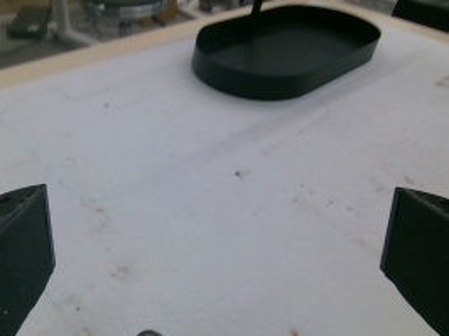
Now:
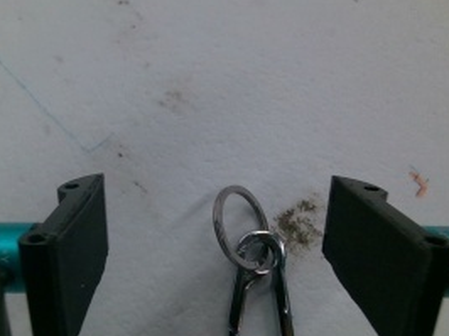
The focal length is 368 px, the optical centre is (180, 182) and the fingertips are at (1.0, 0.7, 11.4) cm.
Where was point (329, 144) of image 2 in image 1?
[230, 308]
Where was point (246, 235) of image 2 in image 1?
out of view
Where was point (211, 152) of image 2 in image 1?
[143, 310]
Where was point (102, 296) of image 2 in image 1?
out of view
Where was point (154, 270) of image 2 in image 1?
out of view
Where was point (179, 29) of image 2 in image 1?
[134, 228]
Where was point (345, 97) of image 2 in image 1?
[243, 275]
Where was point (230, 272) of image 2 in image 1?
out of view
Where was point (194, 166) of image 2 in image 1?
[129, 319]
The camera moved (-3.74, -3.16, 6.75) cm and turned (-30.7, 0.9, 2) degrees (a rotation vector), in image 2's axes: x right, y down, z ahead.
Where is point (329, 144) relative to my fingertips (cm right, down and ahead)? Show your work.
In image 1: (230, 308)
Lens distortion: small
With the camera's turn undone = (230, 308) rotated by (30.7, -0.9, -2) degrees = (223, 103)
Parallax in x = 223 - 329 = -106 px
Pixels from centre = 223 - 180 = 43 px
Depth = (focal length * move right - pixels from centre * move ahead) / parallax = (368 * (-3.74) - 43 * 6.75) / (-106) = (-1376.32 - 290.25) / (-106) = -1666.57 / (-106) = 15.7 cm
Right of the camera = (x - centre x) * depth / focal length = (329 - 180) * 15.7 / 368 = 6.4 cm
Down from the camera = (y - centre y) * depth / focal length = (144 - 182) * 15.7 / 368 = -1.6 cm
Offset = (right, down, depth) - fingertips = (6.4, -1.6, 15.7) - (1.0, 0.7, 11.4) = (5.4, -2.3, 4.3) cm
Between the fingers? no
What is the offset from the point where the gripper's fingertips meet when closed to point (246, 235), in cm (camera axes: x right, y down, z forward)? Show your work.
In image 1: out of view, so can't triangulate
Depth: about 14.3 cm
Right of the camera = (x - centre x) * depth / focal length = (246 - 180) * 14.3 / 368 = 2.6 cm
Down from the camera = (y - centre y) * depth / focal length = (235 - 182) * 14.3 / 368 = 2.1 cm
Offset = (right, down, depth) - fingertips = (2.6, 2.1, 14.3) - (1.0, 0.7, 11.4) = (1.6, 1.4, 2.9) cm
Between the fingers? no
